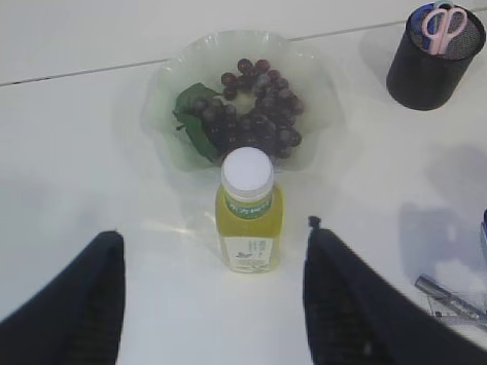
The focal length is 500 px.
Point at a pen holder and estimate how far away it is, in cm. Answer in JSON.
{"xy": [433, 60], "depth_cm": 55.0}
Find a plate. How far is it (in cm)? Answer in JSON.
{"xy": [165, 88], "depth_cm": 62.9}
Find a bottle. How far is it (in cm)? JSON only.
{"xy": [248, 213], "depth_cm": 41.7}
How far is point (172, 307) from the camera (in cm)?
54.1
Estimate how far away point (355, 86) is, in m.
0.659
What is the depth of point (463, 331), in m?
0.505
